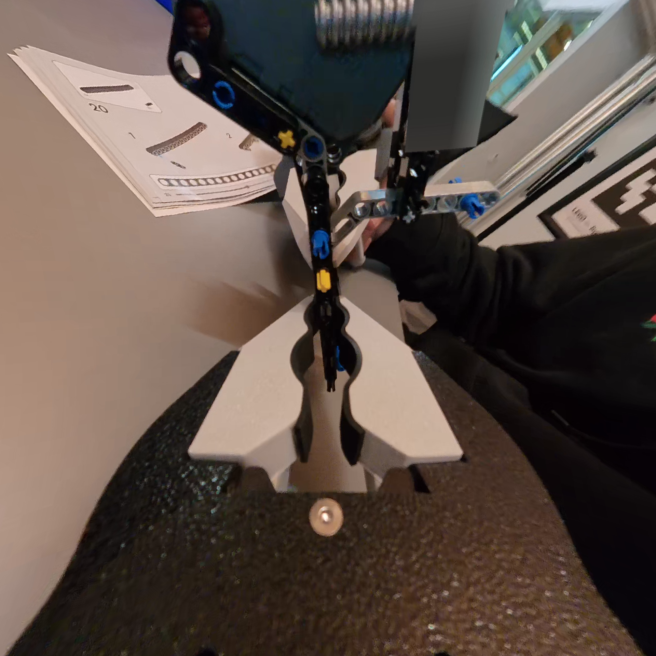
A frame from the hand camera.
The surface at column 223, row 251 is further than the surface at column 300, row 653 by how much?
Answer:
~15.9 cm
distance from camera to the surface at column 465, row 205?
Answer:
~10.0 cm
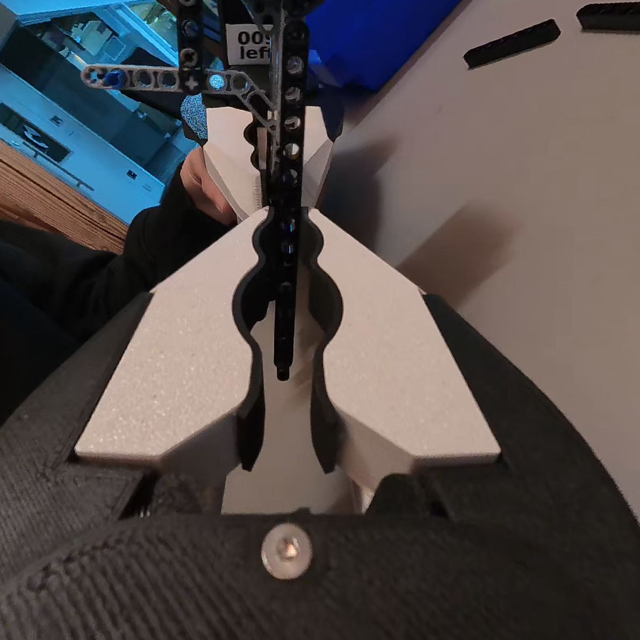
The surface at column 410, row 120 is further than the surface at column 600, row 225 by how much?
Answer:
~12.6 cm
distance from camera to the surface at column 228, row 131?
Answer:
~20.0 cm
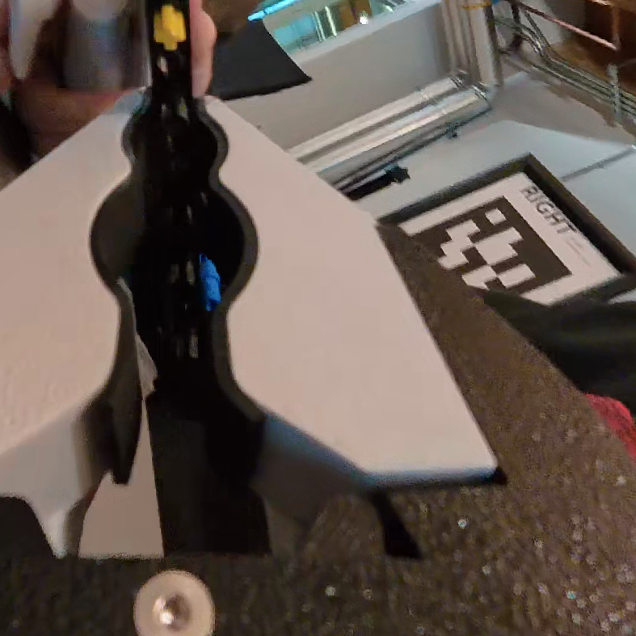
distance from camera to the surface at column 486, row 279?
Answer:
~91.9 cm
